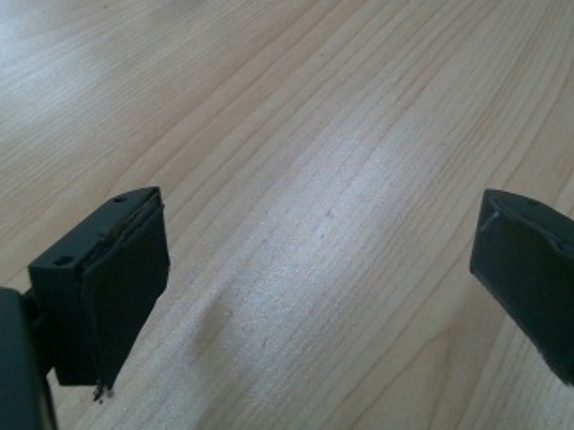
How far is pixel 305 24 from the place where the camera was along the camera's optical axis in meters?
0.193

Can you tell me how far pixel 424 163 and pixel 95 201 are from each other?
0.417ft

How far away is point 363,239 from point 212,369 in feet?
0.214

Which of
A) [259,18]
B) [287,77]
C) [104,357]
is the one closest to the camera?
[104,357]

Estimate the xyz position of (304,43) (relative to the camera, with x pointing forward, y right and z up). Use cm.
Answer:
(18.6, 0.8, 8.2)

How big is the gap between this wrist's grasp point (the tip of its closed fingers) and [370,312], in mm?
35

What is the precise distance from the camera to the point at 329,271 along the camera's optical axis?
132mm

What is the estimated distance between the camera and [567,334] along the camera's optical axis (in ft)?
0.231

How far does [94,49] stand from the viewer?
19.2 centimetres

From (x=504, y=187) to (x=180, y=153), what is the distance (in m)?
0.127

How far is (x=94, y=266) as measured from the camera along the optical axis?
0.070 m

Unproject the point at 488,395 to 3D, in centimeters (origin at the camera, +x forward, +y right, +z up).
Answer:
(11.1, 5.9, -5.3)

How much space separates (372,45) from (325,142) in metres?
0.062

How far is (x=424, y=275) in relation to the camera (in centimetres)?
12.9

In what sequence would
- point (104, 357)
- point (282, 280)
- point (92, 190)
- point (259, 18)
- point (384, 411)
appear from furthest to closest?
point (259, 18), point (92, 190), point (282, 280), point (384, 411), point (104, 357)

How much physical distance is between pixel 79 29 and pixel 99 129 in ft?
0.236

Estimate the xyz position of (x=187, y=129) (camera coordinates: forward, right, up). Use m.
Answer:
(0.164, -0.042, 0.036)

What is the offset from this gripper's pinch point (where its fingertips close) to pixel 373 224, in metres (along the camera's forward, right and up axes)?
(0.028, 0.019, -0.002)

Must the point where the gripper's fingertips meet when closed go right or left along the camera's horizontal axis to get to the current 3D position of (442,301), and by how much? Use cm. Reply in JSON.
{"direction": "right", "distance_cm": 3.8}

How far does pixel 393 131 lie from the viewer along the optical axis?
6.23 inches

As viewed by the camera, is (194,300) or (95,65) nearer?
(194,300)

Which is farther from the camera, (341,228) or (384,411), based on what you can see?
(341,228)

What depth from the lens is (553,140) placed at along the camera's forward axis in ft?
0.498

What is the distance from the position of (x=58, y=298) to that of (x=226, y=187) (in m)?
0.087

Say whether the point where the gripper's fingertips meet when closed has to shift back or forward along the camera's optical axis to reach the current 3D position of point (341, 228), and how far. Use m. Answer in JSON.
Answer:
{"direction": "forward", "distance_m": 0.028}

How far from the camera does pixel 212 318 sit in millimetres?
127

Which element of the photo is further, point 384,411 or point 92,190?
point 92,190
